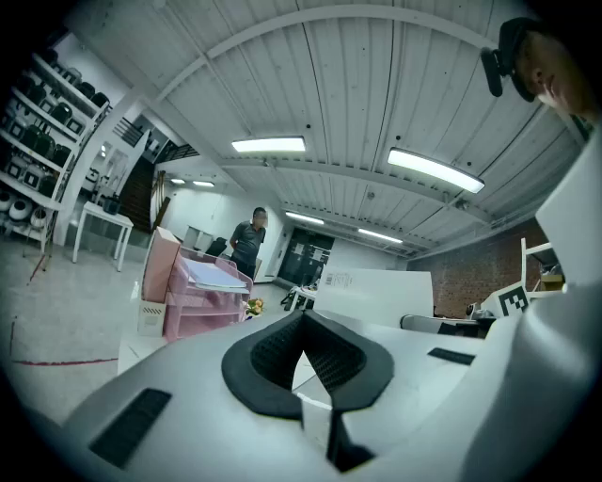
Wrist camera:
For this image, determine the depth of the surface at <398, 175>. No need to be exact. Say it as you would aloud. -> One hundred eighty-eight centimetres
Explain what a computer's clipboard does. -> It temporarily holds copied or cut data so it can be pasted elsewhere.
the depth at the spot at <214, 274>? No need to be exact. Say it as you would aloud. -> Forty-eight centimetres
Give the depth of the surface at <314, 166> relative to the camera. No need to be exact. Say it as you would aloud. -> Two hundred thirty centimetres
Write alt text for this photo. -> A fisheye view from a gripper shows a bright workspace with a pink tray organizer, shelves and two people.
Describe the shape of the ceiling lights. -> The ceiling lights are long, narrow rectangles.
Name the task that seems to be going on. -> Possibly testing or operating a gripper
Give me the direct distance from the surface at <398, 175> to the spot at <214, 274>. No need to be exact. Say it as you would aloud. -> Two hundred fifty-nine centimetres
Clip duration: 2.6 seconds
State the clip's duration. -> 2.6 seconds
